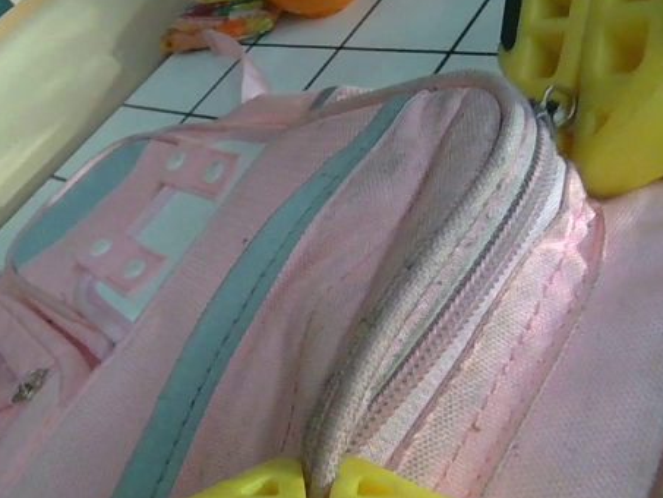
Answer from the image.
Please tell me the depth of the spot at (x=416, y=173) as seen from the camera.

12.3 centimeters

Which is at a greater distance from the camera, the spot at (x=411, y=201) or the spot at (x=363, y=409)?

The spot at (x=411, y=201)

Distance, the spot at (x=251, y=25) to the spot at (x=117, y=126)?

15.4 centimeters

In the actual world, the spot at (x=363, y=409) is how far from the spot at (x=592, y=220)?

7.1 centimeters

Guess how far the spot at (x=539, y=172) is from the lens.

11.1 centimeters

